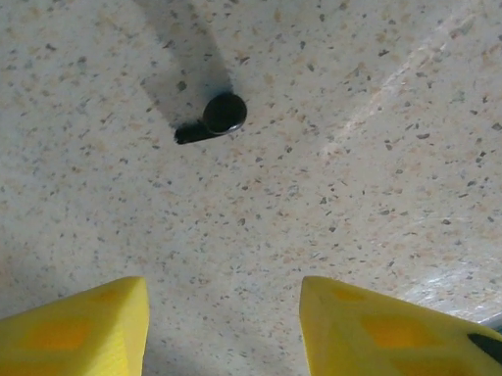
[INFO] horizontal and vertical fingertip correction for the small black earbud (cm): right by 0.0 / up by 2.6
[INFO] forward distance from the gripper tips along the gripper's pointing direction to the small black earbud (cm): 5.5
